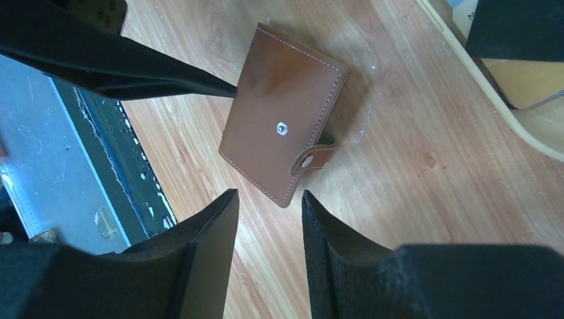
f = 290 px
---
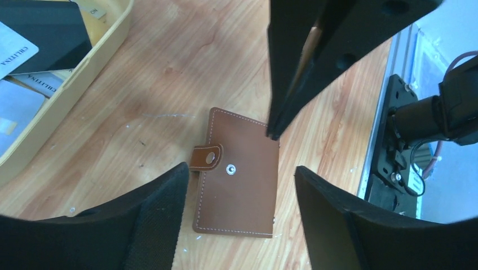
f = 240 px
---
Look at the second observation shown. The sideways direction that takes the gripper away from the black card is right.
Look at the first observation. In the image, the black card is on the right.
